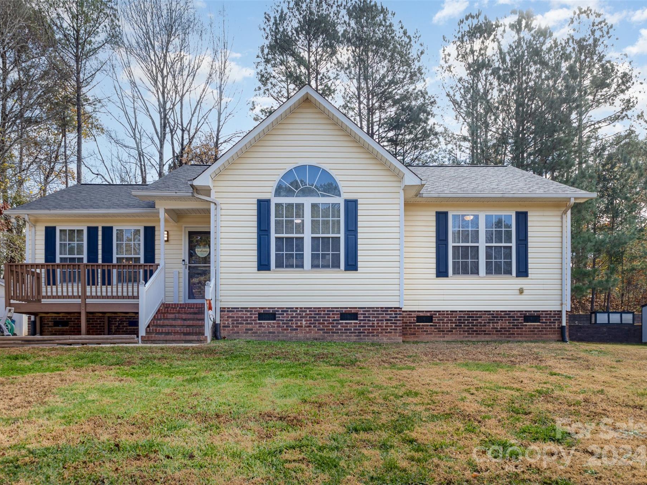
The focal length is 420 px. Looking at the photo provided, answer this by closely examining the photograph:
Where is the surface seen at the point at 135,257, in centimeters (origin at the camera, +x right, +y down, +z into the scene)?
(-505, 40, 1107)

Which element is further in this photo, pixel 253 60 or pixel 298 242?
pixel 253 60

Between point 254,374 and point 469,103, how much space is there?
17.4 metres

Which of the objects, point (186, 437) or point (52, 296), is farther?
point (52, 296)

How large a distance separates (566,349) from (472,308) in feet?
6.87

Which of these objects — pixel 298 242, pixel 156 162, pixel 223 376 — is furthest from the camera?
pixel 156 162

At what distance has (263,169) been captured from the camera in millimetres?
9380

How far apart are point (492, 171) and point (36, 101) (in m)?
16.9

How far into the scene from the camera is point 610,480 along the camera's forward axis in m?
3.21

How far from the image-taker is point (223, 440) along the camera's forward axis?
3.78 meters

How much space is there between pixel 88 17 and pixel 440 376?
2059 cm

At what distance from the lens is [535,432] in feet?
13.3

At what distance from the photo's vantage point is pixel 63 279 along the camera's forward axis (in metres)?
10.3

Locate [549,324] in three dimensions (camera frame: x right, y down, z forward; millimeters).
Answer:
(5512, 2007, 10447)

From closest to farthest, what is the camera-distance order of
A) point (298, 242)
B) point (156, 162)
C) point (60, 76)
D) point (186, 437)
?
point (186, 437) < point (298, 242) < point (60, 76) < point (156, 162)

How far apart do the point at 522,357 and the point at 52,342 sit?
916 cm

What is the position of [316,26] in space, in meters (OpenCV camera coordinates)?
(-0.33, -9.76, 18.97)

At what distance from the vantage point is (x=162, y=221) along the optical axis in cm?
993

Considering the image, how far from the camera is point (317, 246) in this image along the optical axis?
9439mm

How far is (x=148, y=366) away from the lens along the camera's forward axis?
6541mm

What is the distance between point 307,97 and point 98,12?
14953mm

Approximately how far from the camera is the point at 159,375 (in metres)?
5.99

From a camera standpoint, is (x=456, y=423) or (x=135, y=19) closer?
(x=456, y=423)
